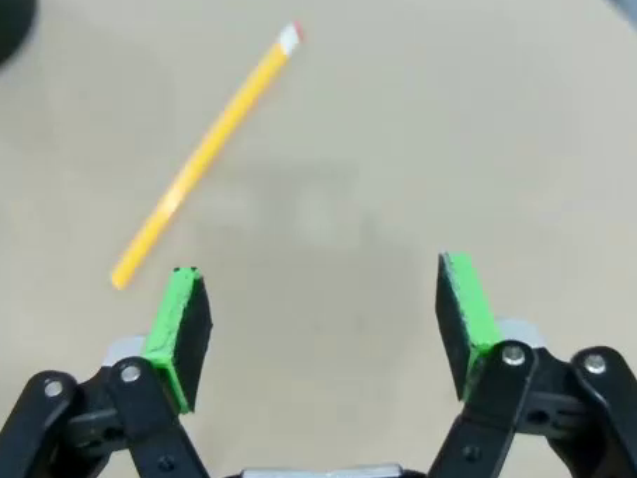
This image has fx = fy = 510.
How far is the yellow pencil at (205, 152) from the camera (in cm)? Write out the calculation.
Actual size ≈ 18.7 cm
Opposite edges: (113, 283), (296, 27)
Apparent size = √((296 - 113)² + (283 - 27)²) = 315 px
Depth = focal length × actual size / apparent size = 510 × 18.7 / 315 = 30.3 cm
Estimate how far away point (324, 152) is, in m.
0.30
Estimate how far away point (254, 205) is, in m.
0.29
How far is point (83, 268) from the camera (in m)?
0.27
